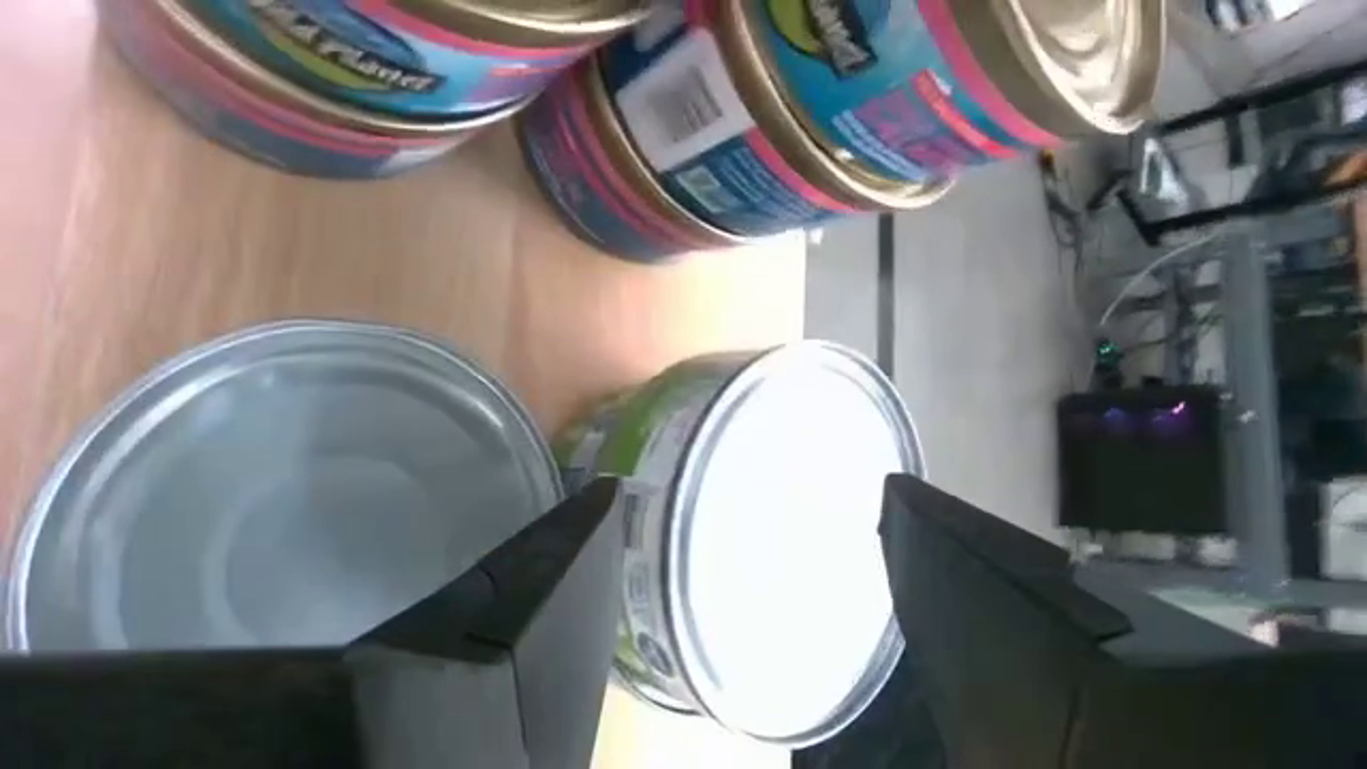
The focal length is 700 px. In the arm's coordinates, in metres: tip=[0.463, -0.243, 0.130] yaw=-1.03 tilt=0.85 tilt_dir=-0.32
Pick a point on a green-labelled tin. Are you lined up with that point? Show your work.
Green-labelled tin: pixel (748, 543)
Where the gripper would land if it went straight down: (658, 502)
Offset right in the picture ≈ 0.023 m
Offset up in the picture ≈ -0.009 m
Picture right, in the arm's axes = (cos(yaw), sin(yaw)) = (cos(-1.03), sin(-1.03)) = (0.515, -0.857)
Picture up, in the arm's axes = (-sin(yaw), cos(yaw)) = (0.857, 0.515)
Move = offset right × picture right + offset up × picture up = 0.023 × (0.515, -0.857) + (-0.009) × (0.857, 0.515) = (0.004, -0.024) m
New position = tip + move = (0.463, -0.243) + (0.004, -0.024) = (0.467, -0.267) m
Distance to move = √(0.004² + (-0.024)²) = 0.024 m
Lined up (within 0.02 m)? 0.024 ≥ 0.02, so no
